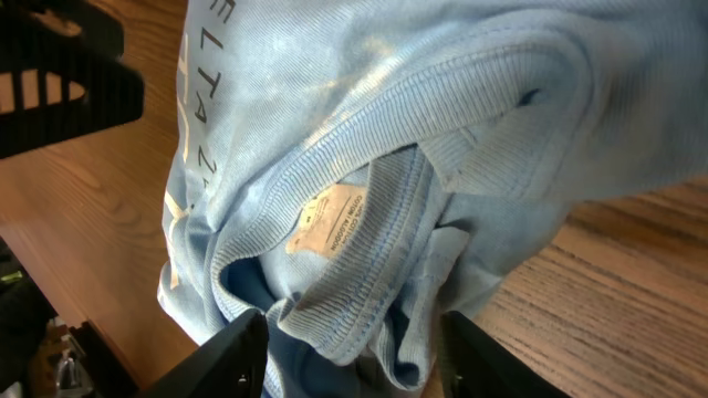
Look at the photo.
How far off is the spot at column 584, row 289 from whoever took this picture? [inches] Approximately 4.6 inches
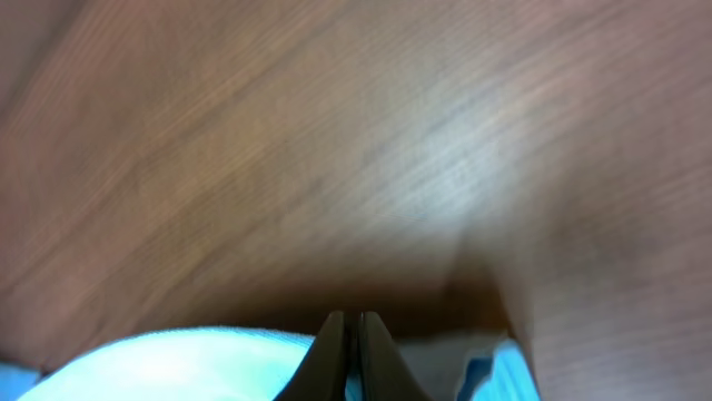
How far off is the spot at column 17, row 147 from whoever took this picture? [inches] Approximately 14.8 inches
